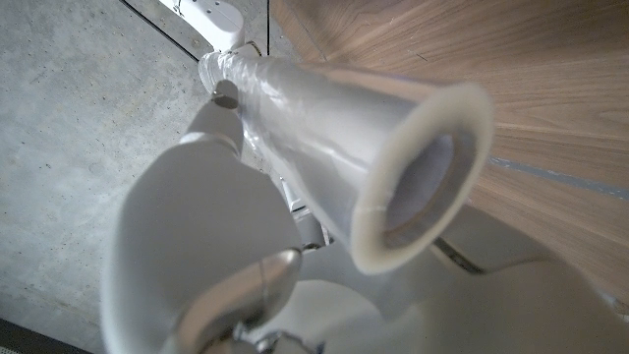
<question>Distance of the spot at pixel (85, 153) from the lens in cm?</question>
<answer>76.7 centimeters</answer>
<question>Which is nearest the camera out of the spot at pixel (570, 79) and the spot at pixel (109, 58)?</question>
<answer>the spot at pixel (570, 79)</answer>
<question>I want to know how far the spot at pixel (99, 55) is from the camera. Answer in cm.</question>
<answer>69.4 centimeters</answer>
